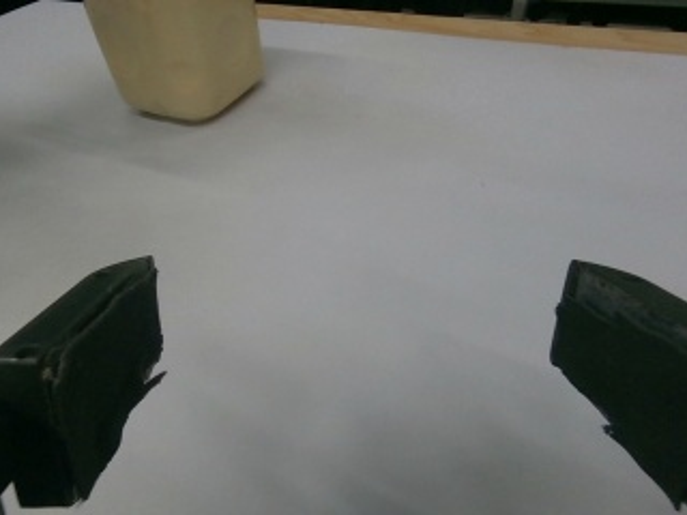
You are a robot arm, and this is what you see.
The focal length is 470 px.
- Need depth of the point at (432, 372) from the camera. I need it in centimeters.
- 16.5 cm
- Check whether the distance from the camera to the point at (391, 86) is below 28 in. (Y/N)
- Y
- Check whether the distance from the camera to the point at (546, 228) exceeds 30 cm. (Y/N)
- N
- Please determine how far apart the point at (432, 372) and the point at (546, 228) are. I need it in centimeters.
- 9.1 cm
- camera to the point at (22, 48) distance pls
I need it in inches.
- 17.1 in
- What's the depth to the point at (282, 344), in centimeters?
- 17.6 cm
